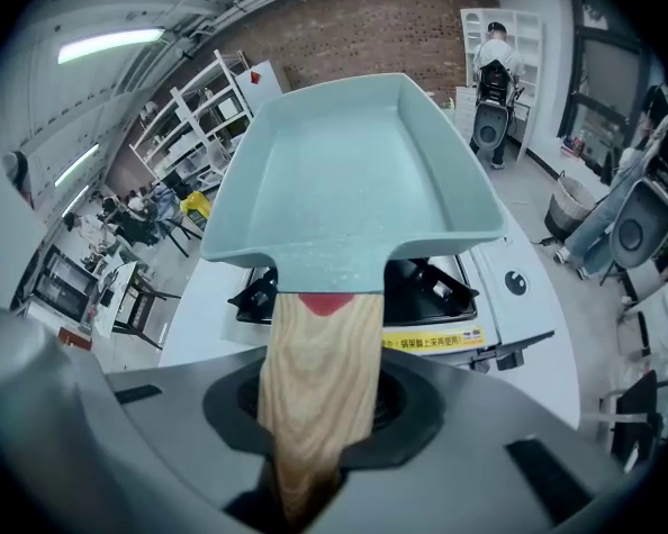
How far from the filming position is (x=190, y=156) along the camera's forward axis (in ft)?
7.297

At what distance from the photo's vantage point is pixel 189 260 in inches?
73.90

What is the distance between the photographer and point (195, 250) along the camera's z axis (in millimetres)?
1947

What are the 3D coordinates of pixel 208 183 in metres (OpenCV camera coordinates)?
(-1.983, -1.312, 2.151)

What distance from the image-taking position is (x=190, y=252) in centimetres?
196.3

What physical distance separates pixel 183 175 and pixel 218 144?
4.264 feet

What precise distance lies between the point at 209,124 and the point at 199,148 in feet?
2.237

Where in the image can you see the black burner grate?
[438,286]

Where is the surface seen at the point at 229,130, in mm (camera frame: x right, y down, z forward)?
(-1944, -2558, 2352)

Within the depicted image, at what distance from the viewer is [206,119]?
211.9 cm

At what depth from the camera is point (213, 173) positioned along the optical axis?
218.9cm

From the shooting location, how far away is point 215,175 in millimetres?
2203

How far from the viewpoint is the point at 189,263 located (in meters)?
1.833
